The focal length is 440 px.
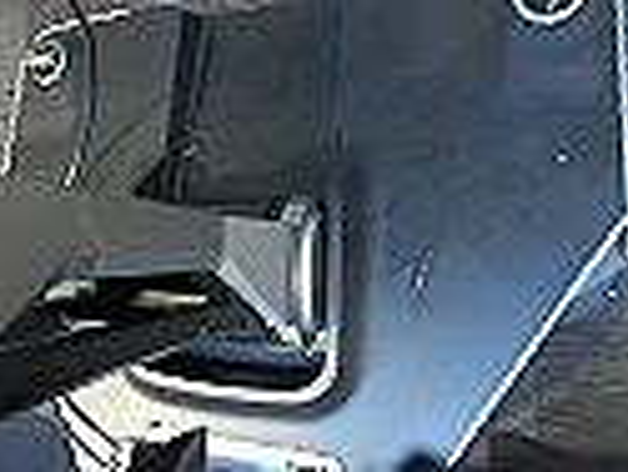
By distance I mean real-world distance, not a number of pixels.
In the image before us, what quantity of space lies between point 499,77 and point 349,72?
0.441ft

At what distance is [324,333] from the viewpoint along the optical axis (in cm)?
38.1

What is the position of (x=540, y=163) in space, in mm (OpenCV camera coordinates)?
(187, -60, 380)

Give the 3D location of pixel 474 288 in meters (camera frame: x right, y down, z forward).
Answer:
(0.133, 0.044, 0.377)

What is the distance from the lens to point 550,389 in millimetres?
634

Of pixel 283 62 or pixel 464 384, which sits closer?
pixel 464 384

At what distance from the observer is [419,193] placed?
1.306 feet

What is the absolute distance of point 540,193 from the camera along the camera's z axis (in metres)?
0.376

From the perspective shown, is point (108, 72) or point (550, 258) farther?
point (108, 72)

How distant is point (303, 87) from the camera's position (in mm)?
477

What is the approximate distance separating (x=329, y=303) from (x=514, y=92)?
0.795 ft

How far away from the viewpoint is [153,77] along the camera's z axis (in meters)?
0.486

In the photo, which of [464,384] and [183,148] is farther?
[183,148]

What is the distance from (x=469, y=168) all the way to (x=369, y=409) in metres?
0.225

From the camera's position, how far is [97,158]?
0.484 metres

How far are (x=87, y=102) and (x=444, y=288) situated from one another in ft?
1.444

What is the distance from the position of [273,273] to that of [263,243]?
0.088ft

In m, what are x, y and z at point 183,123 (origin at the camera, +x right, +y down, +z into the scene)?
(-0.148, -0.128, 0.489)

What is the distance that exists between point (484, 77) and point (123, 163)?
375mm

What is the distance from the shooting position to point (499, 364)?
1.190 ft

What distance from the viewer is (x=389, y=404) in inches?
14.79
